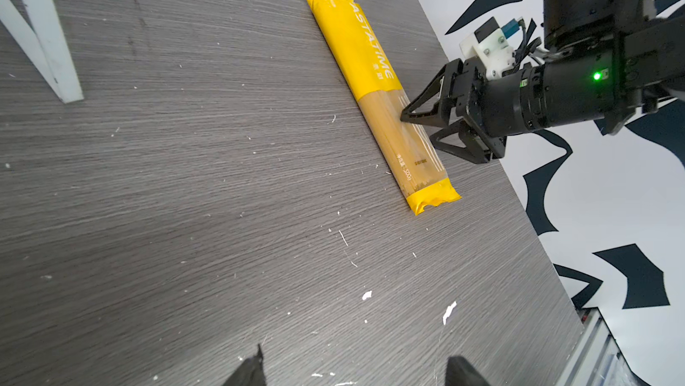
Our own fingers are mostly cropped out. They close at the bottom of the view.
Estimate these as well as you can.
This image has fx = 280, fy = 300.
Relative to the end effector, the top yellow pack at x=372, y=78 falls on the right.
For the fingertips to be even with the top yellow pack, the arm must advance thirty-three centimetres.
